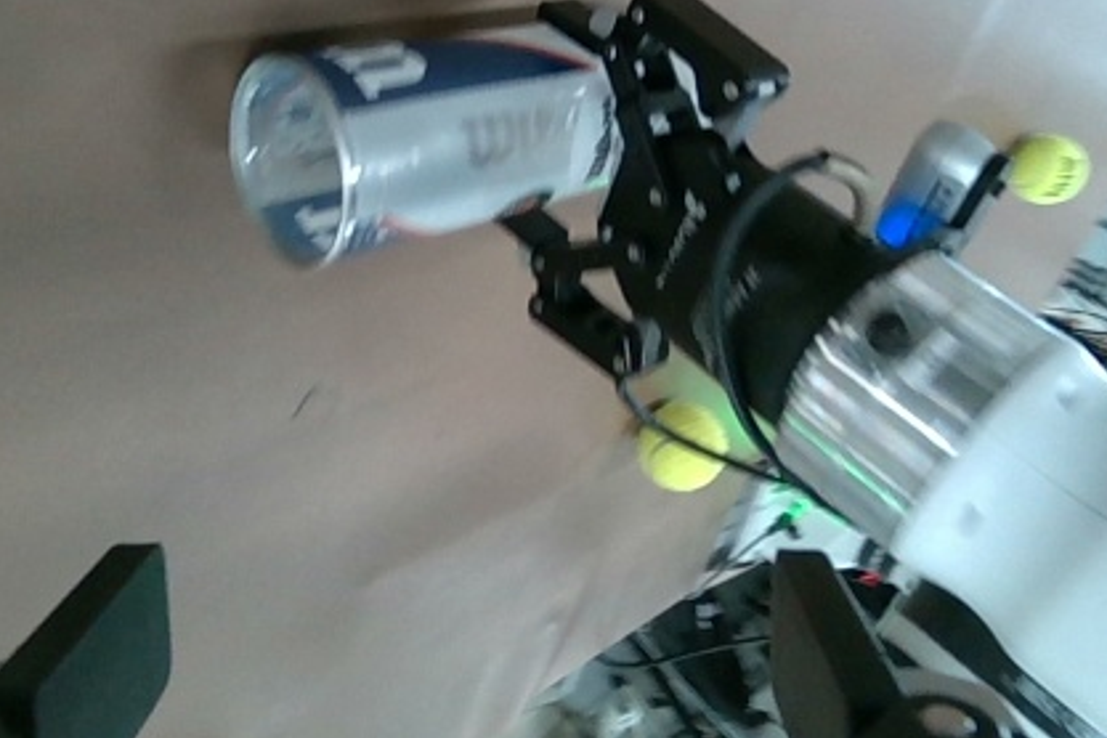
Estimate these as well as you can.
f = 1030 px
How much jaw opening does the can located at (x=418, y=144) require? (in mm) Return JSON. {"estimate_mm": 69}
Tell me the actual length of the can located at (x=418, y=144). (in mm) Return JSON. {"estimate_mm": 149}
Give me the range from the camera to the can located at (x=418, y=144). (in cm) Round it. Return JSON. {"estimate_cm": 35}
